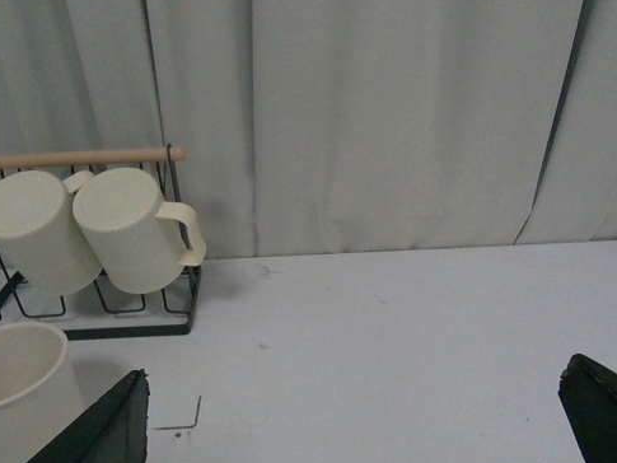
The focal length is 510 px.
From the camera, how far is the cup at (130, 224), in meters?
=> 0.419 meters
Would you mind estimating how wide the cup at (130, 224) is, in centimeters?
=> 8.5 centimeters
